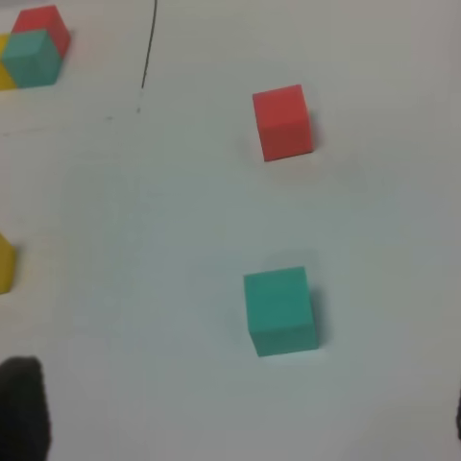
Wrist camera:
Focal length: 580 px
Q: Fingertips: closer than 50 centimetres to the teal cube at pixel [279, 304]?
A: Yes.
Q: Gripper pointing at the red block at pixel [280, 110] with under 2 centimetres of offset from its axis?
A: No.
